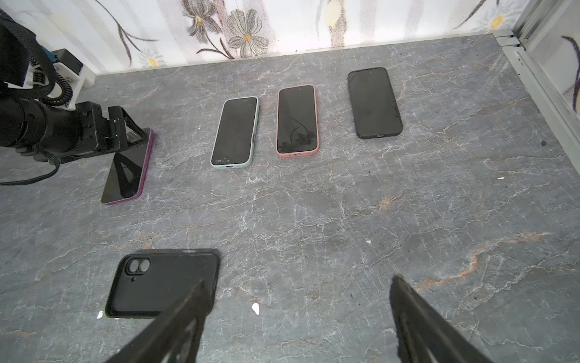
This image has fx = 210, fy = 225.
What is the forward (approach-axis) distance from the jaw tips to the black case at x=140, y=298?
~0.120 m

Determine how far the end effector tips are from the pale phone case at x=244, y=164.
~0.278 m

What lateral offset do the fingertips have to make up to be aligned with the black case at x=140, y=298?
left: 0.214 m

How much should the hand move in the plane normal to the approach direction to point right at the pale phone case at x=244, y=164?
left: 0.086 m and down: 0.056 m

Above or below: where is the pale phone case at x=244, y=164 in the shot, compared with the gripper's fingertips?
above

